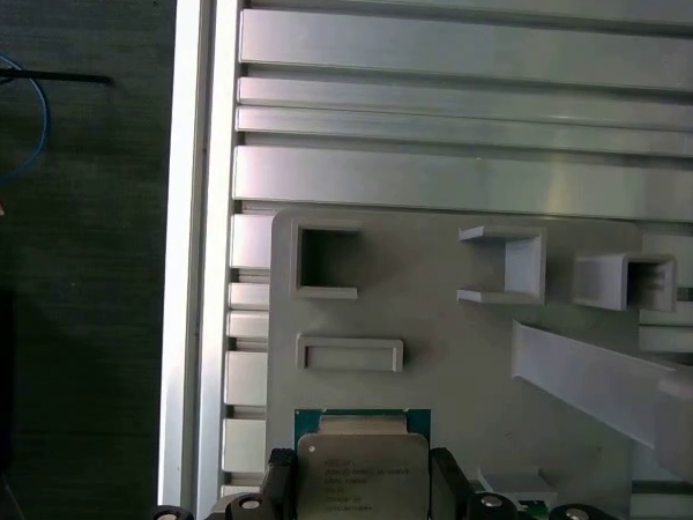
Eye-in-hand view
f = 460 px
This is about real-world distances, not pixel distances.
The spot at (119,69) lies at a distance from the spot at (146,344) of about 66.8 cm.
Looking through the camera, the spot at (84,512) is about 108.5 cm away.
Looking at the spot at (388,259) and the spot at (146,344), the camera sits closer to the spot at (388,259).
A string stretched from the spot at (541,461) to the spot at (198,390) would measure 20.7 cm.
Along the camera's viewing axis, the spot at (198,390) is 26.8 cm out.
